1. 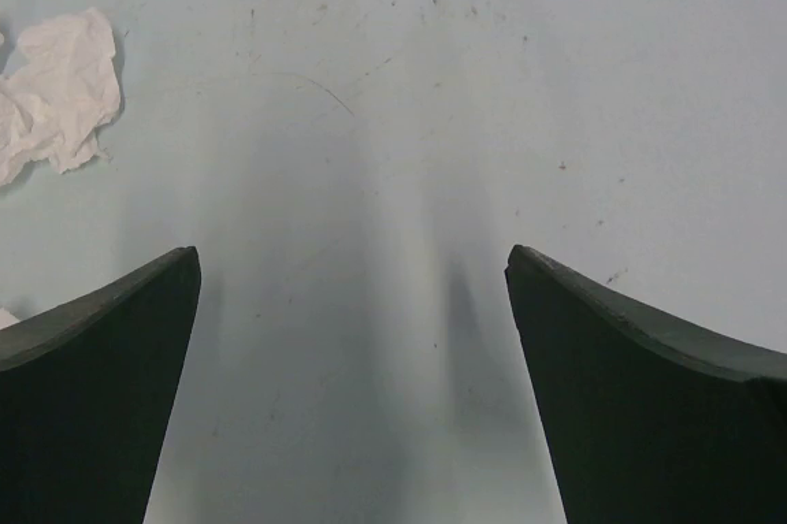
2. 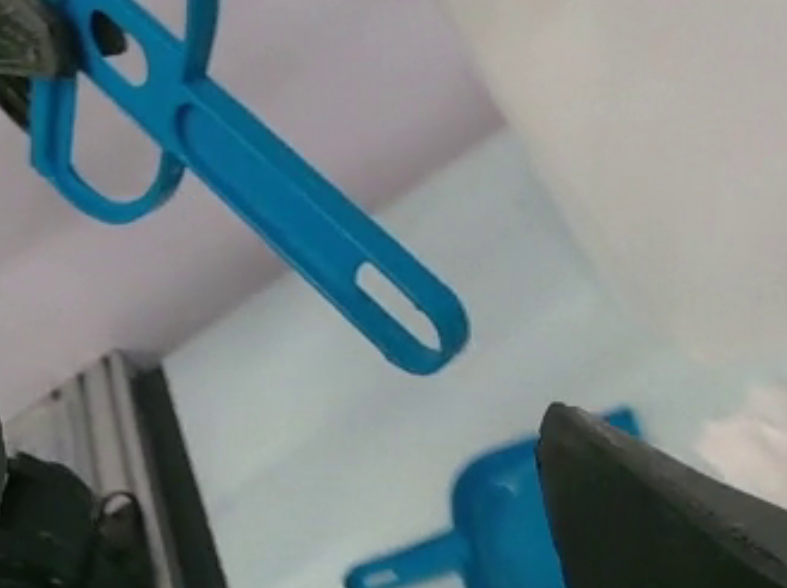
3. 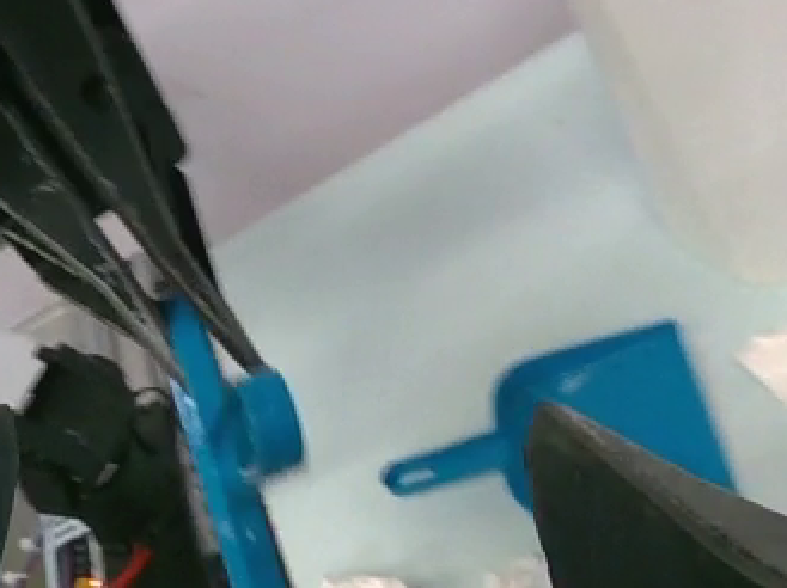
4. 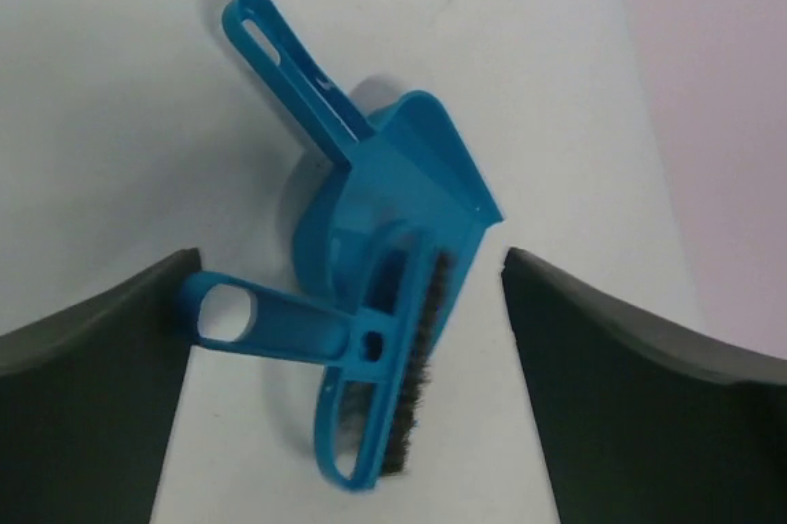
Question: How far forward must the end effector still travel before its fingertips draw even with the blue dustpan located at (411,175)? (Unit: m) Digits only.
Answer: 0.092

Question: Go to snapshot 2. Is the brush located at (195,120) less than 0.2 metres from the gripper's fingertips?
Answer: yes

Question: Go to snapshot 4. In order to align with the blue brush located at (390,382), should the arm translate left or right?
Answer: right

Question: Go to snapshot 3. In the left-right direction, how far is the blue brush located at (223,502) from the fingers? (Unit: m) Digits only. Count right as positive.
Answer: -0.013

